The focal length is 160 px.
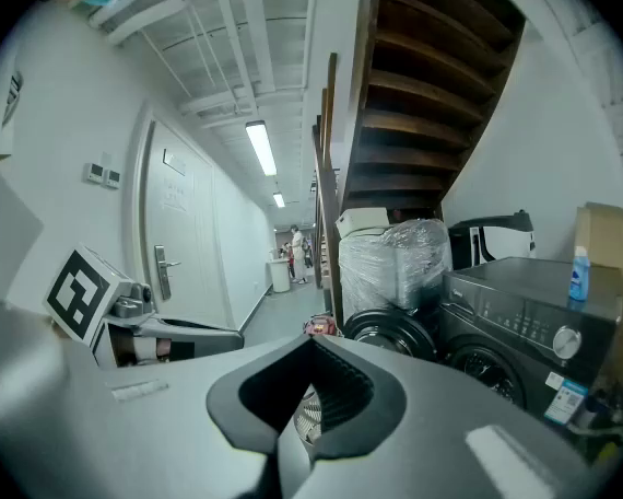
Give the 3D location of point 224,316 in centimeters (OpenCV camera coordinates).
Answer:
(-92.7, 70.7, 155.9)

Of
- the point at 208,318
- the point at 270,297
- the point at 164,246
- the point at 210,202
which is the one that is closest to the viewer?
the point at 164,246

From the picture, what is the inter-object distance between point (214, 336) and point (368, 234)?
84.8 cm

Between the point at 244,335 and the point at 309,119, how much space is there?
2767 millimetres

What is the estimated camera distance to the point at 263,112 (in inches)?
59.79

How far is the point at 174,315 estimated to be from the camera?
0.847 meters

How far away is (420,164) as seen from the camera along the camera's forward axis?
117.9cm

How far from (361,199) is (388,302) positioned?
42.65 inches

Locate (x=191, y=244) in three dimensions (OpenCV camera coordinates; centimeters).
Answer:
(-97.3, -4.8, 117.9)

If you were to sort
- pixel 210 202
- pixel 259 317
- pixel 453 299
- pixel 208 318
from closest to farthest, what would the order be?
pixel 453 299 < pixel 208 318 < pixel 210 202 < pixel 259 317

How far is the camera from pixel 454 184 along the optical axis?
1331 mm

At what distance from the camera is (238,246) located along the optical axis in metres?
2.278

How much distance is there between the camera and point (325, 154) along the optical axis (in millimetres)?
1508

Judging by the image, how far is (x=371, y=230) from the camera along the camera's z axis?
2.809ft

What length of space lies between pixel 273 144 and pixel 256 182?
130.0cm

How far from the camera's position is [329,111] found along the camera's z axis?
3.751 feet

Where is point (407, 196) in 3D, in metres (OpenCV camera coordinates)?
(1.021, -0.578, 1.586)

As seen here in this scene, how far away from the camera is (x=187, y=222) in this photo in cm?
113.9

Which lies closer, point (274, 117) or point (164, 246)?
point (164, 246)

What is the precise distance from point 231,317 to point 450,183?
9.129 ft

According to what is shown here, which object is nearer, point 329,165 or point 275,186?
point 329,165

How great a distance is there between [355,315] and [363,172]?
3.828 feet

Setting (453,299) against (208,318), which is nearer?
(453,299)
